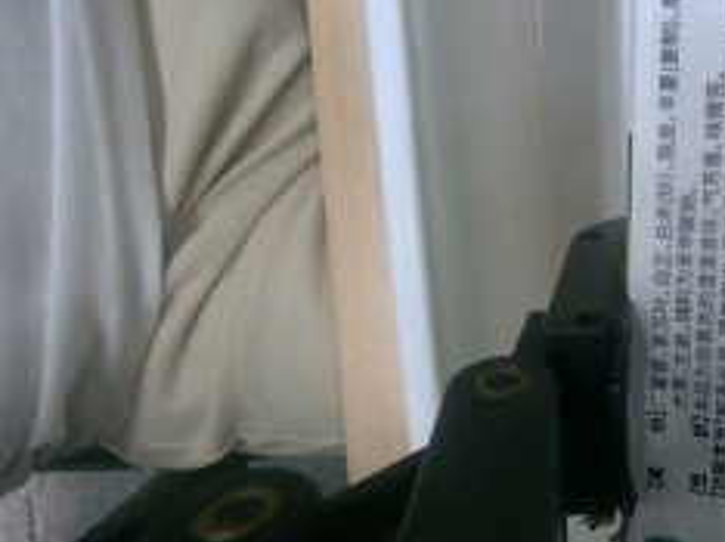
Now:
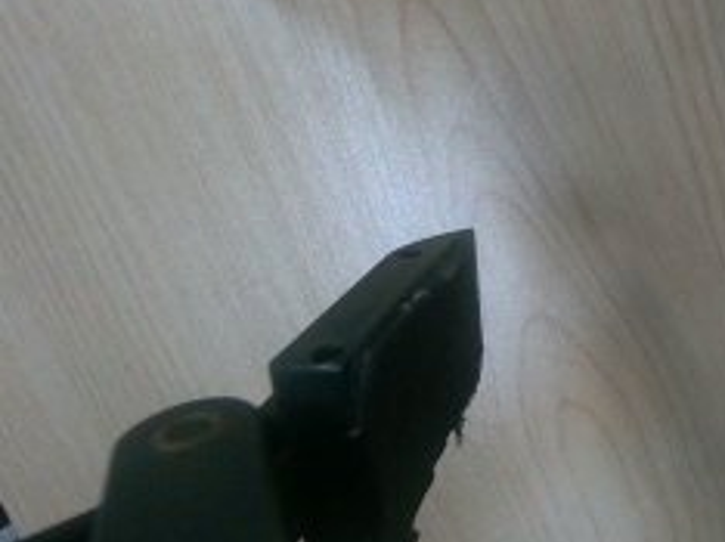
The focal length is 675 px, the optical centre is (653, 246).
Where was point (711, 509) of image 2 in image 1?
out of view
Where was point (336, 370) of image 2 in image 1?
on the gripper
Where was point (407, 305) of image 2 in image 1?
on the gripper
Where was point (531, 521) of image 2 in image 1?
out of view
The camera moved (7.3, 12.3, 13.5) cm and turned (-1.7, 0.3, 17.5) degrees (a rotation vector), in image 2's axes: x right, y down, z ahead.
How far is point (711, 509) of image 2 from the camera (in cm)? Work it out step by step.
In image 1: out of view, so can't triangulate
Depth by eye: about 16.1 cm
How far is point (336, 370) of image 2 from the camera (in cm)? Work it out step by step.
In image 1: it moves with the camera, so can't triangulate
Depth by eye: about 6.4 cm
